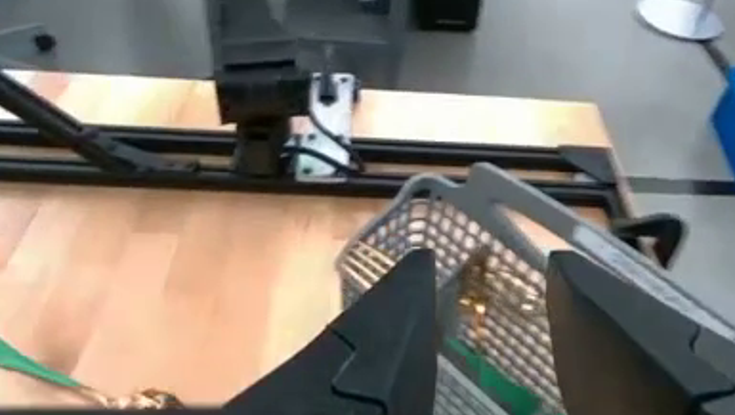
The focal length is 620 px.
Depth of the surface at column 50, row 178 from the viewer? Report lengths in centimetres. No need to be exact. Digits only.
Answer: 66
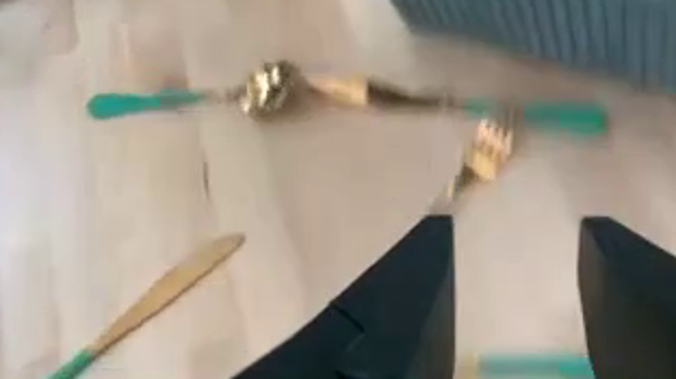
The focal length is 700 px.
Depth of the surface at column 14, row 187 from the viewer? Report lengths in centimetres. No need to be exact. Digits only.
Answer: 64
